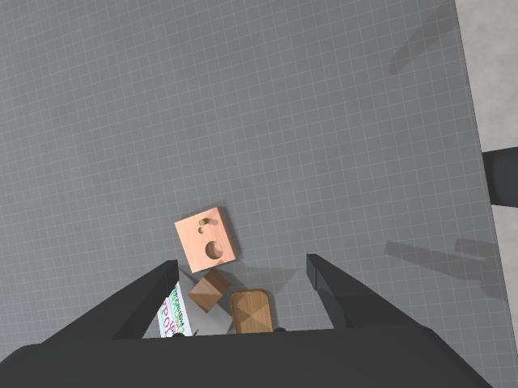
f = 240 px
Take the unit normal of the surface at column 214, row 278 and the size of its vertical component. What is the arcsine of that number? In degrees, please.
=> 0
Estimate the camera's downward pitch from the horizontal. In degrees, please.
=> 80
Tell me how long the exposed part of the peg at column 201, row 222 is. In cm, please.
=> 1.9
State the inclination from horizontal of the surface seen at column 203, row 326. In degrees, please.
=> 90
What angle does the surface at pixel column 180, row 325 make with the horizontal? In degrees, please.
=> 43
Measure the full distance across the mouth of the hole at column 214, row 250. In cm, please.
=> 3.1
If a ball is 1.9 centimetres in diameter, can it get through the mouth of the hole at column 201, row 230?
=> no
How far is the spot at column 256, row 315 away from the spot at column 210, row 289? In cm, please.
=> 9.3
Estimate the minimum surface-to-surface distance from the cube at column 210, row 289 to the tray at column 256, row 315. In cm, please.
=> 1.2
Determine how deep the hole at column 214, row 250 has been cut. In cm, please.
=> 1.3
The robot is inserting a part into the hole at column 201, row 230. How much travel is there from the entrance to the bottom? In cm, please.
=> 0.4
